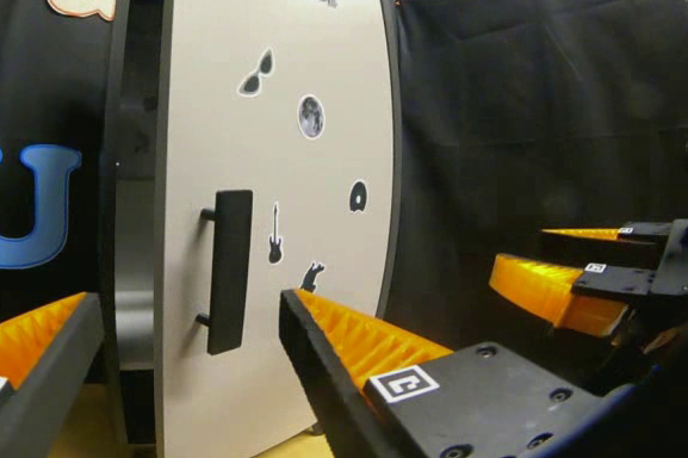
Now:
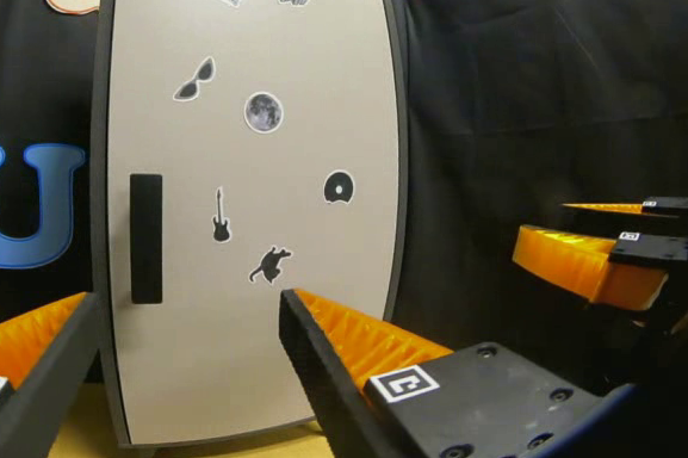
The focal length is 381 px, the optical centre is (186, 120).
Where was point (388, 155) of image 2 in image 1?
[385, 164]
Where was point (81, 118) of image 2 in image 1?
[82, 120]
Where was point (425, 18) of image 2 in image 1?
[417, 32]
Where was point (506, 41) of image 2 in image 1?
[497, 55]
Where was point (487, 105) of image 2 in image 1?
[476, 118]
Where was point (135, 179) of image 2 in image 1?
moved
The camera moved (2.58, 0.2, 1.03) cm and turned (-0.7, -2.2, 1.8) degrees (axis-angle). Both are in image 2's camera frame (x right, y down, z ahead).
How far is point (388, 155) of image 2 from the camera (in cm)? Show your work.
Match in image 1: (385, 164)
Lens distortion: too large to triangulate
Depth ≈ 42.7 cm
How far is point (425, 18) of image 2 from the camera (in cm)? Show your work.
Match in image 1: (417, 32)
Lens distortion: too large to triangulate
Depth ≈ 105.8 cm
